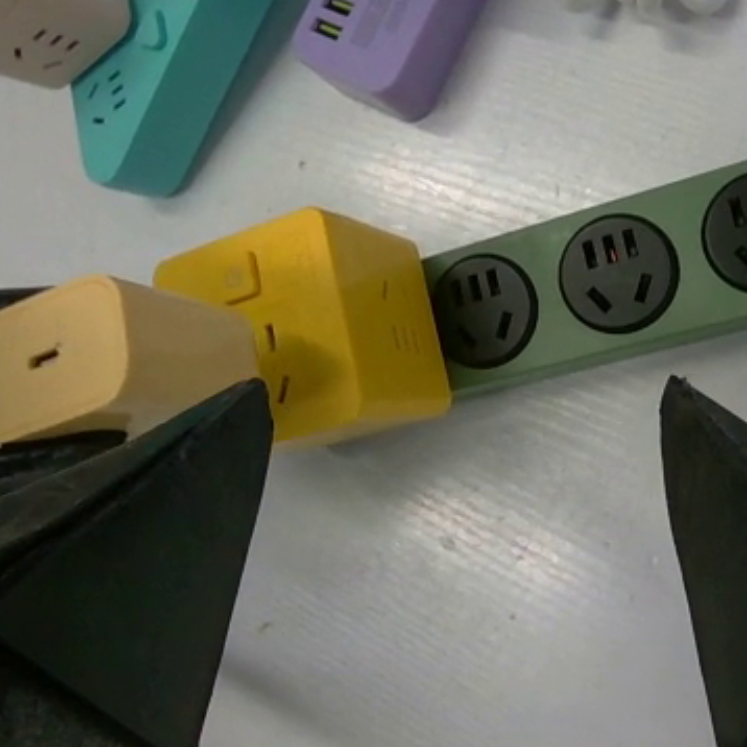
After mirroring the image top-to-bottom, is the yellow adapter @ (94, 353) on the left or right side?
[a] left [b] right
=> [a] left
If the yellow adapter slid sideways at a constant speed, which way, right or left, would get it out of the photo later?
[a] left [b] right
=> [b] right
